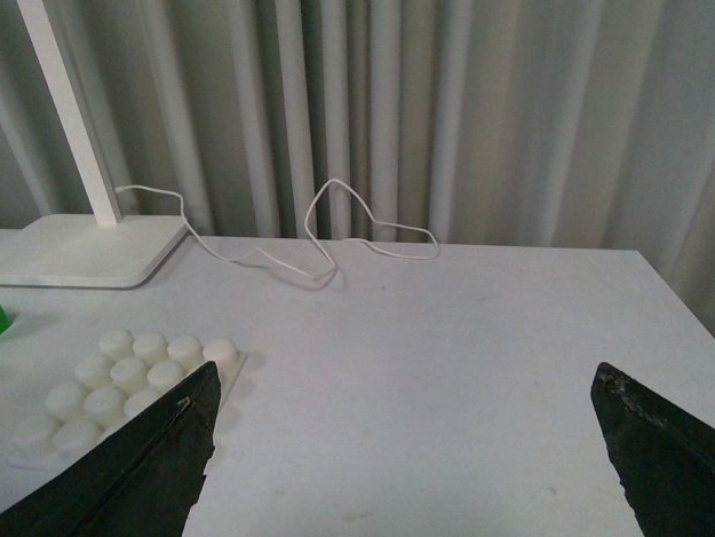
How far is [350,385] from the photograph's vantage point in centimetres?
37.2

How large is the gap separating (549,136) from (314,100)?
28.8 centimetres

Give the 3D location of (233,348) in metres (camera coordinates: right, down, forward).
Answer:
(-0.104, 0.067, 0.383)

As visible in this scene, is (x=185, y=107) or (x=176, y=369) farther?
(x=185, y=107)

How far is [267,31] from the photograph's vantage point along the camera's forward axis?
53.0 cm

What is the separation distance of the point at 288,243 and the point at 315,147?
12.7 cm

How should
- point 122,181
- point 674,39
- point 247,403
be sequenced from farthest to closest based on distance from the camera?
point 122,181
point 674,39
point 247,403

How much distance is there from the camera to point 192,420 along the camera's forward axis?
0.09 m

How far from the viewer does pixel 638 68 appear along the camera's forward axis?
1.642 feet

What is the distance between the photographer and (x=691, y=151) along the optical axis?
1.728 feet

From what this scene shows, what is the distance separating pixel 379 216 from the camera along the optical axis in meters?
0.58

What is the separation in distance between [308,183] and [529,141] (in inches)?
11.03

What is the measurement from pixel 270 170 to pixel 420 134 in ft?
0.65

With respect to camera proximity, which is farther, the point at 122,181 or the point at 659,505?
the point at 122,181

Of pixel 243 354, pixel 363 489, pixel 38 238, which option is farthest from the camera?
pixel 38 238

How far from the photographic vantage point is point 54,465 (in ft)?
1.00

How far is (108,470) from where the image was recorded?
2.65 inches

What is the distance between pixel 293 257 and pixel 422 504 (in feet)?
1.12

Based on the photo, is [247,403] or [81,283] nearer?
[247,403]

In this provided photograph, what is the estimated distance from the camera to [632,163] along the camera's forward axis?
21.93 inches

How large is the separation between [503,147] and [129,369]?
47.5cm

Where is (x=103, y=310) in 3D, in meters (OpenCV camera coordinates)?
(-0.261, 0.044, 0.467)

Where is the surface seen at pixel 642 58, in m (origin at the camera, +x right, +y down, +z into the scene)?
(0.313, -0.230, 0.496)
